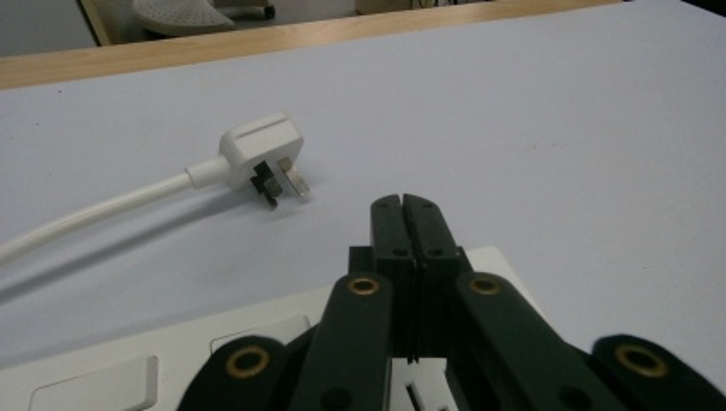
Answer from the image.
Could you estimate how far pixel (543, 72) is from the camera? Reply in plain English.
12.1 inches.
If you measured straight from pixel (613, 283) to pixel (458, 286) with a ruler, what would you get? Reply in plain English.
Around 5.4 inches, point to point.
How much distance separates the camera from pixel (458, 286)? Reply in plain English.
I'd say 2.8 inches.
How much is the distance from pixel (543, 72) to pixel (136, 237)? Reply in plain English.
It comes to 12.4 inches.
